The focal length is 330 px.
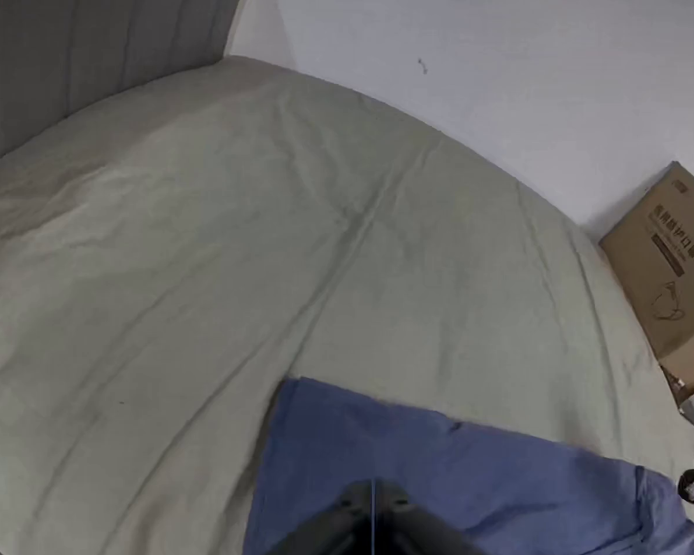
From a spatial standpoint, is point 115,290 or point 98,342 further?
point 115,290

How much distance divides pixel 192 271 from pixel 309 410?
0.526ft

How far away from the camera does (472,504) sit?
21.0cm

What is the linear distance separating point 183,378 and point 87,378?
75mm

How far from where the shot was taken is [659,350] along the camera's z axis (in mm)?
656

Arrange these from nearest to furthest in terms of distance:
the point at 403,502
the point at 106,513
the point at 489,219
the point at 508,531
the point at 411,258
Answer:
the point at 403,502 → the point at 106,513 → the point at 508,531 → the point at 411,258 → the point at 489,219

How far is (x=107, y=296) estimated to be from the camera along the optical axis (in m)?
0.23

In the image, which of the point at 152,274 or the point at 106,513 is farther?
the point at 152,274

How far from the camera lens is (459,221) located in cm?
54.6

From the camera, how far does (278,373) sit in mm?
241

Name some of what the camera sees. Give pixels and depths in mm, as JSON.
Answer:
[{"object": "shirt", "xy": [472, 485], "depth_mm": 223}]

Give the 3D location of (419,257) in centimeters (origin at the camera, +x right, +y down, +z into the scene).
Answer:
(9.3, -2.7, 42.1)

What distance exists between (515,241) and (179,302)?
59.9 centimetres

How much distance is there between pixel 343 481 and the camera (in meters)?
0.20

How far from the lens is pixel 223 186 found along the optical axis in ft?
1.25

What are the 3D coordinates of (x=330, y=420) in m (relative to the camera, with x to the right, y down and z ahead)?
(-0.013, 0.104, 0.227)

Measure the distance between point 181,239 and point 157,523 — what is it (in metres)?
0.25

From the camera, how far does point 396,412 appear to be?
0.818 ft
